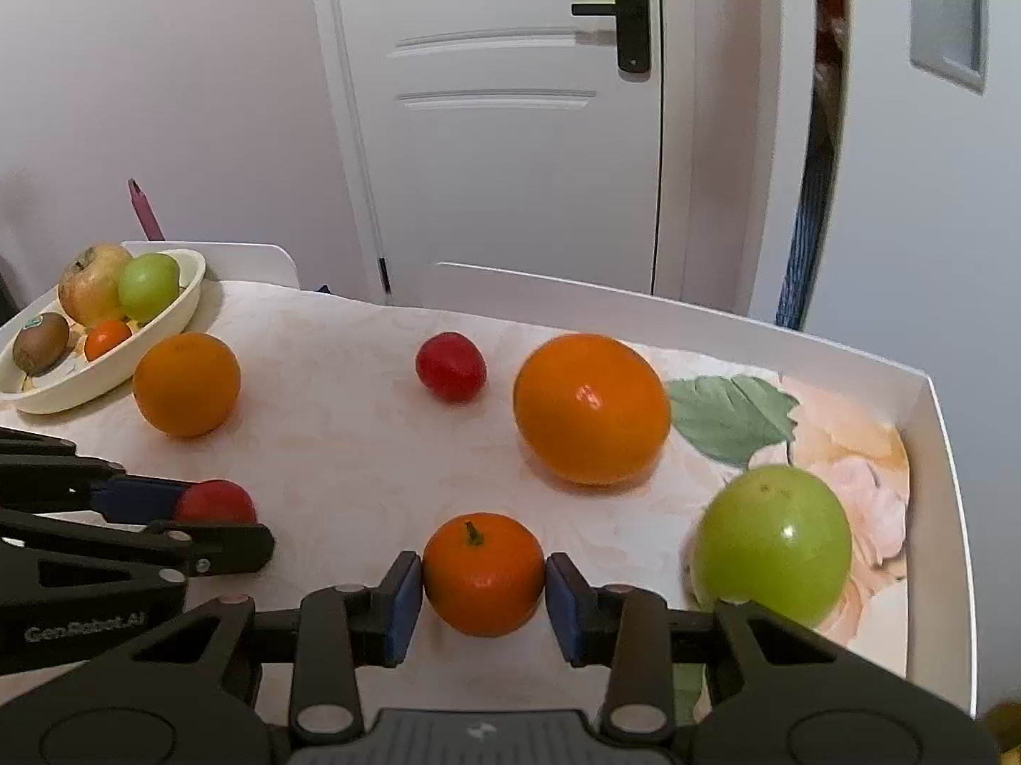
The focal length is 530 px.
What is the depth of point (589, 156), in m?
0.97
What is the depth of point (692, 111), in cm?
80.3
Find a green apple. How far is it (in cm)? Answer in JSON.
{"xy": [774, 544], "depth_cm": 12.5}
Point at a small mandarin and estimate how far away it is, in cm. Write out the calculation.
Position in the image: (484, 573)
Edges: (483, 512), (483, 637)
Size in the image = 637 - 512 = 125 px
Actual size ~ 3.3 cm
Depth = focal length * actual size / size in the image = 530 * 3.3 / 125 = 14.0 cm
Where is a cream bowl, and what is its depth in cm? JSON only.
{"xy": [176, 314], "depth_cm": 29.9}
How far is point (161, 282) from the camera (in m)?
0.31
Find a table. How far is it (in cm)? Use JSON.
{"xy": [329, 443], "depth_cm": 23.4}
